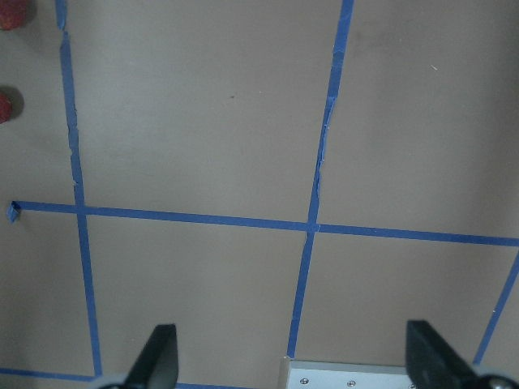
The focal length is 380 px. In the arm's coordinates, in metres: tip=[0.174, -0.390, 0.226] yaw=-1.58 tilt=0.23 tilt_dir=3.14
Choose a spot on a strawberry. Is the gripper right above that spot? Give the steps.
Strawberry: pixel (10, 16)
Spot straight below the gripper: (273, 178)
Offset right in the picture ≈ -0.212 m
Offset up in the picture ≈ 0.151 m
Picture right, in the arm's axes = (cos(yaw), sin(yaw)) = (cos(-1.58), sin(-1.58)) = (-0.009, -1.000)
Picture up, in the arm's axes = (-sin(yaw), cos(yaw)) = (1.000, -0.009)
Move = offset right × picture right + offset up × picture up = -0.212 × (-0.009, -1.000) + 0.151 × (1.000, -0.009) = (0.153, 0.211) m
New position = tip + move = (0.174, -0.390) + (0.153, 0.211) = (0.327, -0.179) m
Distance to move = √(0.153² + 0.211²) = 0.261 m
Lined up (within 0.02 m)? 0.261 ≥ 0.02, so no
